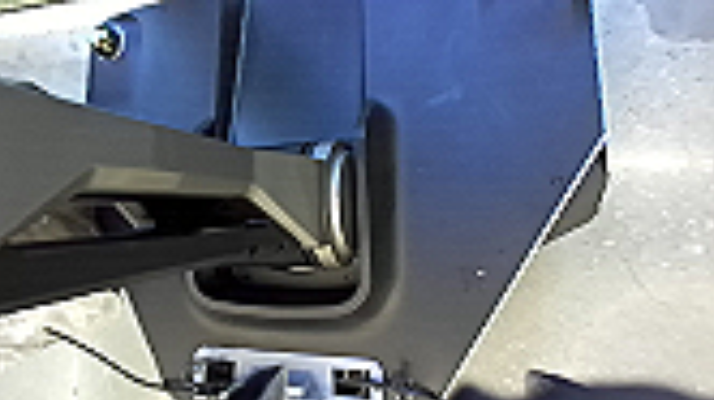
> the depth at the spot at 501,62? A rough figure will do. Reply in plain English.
The camera is 39 centimeters from the spot at 501,62.
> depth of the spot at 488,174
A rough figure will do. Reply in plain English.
The camera is 38 centimeters from the spot at 488,174.
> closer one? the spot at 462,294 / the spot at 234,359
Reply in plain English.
The spot at 462,294, it seems.
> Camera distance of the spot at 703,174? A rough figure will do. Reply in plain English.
The depth is 57 centimeters.
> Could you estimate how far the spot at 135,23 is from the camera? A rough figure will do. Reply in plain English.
55 centimeters, roughly.
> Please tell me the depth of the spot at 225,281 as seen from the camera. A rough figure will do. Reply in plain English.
Maybe 48 centimeters.
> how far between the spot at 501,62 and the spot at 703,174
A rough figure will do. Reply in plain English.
About 42 centimeters, straight-line.
